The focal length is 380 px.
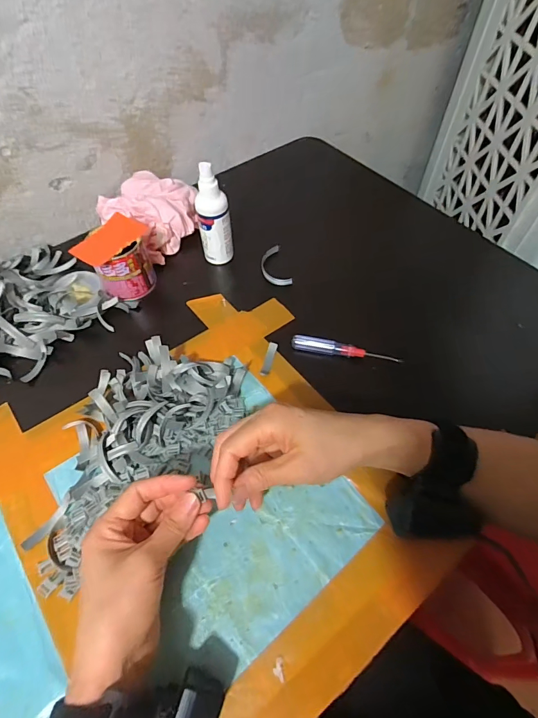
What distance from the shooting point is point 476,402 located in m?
0.615

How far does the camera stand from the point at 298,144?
66.1 cm

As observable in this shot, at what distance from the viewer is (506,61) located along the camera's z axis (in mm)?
619

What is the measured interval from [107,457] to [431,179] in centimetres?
92.1

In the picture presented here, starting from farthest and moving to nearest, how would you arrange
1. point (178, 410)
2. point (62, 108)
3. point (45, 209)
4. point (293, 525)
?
point (45, 209) > point (62, 108) > point (178, 410) > point (293, 525)

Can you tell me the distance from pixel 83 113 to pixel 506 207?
670mm

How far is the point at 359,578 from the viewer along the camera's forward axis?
1.036 ft

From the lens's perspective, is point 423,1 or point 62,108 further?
point 423,1

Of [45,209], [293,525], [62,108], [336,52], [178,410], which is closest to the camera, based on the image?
[293,525]

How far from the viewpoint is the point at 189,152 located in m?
0.586

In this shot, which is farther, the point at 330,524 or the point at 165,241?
the point at 165,241

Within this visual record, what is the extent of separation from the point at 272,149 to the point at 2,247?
452mm

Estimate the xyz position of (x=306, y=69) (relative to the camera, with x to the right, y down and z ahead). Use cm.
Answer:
(6.1, -46.8, 61.4)

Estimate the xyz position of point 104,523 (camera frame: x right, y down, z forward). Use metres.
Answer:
(-0.118, 0.118, 0.274)

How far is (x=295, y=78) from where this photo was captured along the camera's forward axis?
611mm

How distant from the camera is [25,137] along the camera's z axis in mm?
442

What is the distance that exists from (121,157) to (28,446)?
1.290ft

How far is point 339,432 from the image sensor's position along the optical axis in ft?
0.957

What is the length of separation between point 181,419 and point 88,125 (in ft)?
1.281

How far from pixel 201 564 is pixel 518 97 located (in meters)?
0.792

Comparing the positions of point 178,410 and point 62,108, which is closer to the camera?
point 178,410

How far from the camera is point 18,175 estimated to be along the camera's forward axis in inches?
18.26

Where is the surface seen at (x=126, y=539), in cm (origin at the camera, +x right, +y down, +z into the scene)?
(-10.3, 13.0, 27.3)
